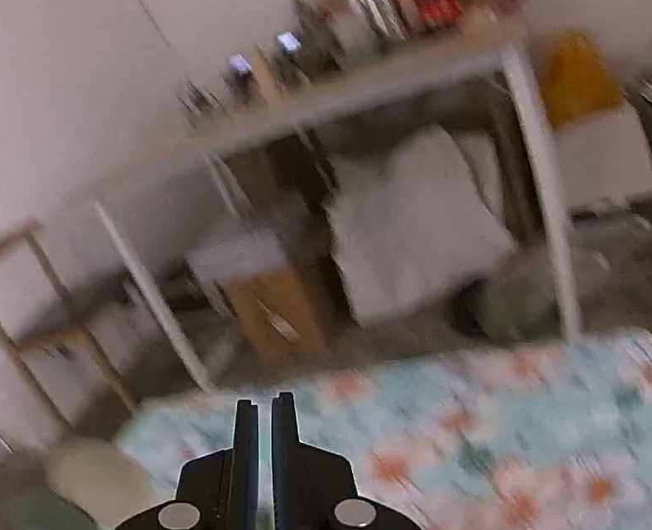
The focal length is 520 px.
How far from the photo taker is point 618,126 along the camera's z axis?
1452 mm

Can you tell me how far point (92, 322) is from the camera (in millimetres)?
1368

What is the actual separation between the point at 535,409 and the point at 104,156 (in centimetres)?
210.3

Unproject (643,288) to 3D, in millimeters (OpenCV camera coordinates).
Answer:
(841, 49, 1172)

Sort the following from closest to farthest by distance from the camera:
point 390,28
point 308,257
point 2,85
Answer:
point 390,28, point 308,257, point 2,85

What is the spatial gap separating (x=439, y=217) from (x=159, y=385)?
1090 millimetres

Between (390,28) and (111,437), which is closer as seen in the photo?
(390,28)

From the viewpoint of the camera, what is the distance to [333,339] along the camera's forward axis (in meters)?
1.560

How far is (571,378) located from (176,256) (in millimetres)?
2110

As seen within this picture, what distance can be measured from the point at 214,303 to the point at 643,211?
161.7 cm

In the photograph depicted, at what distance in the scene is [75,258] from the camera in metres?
1.826

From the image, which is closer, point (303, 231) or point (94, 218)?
point (303, 231)

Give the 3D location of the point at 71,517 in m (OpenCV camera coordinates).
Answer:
(-0.128, 0.131, 0.219)

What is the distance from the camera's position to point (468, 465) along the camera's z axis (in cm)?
32.5

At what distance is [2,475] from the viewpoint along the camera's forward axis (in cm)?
146.5

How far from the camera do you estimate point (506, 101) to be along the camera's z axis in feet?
5.411

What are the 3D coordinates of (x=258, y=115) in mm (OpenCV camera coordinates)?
(-133, -307, 1019)

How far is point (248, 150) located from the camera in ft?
6.192

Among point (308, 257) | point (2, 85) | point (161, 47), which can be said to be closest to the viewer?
point (308, 257)

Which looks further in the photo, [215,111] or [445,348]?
[215,111]

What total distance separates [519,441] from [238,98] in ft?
4.652

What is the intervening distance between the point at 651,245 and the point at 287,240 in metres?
1.084

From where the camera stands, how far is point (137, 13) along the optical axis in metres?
2.306
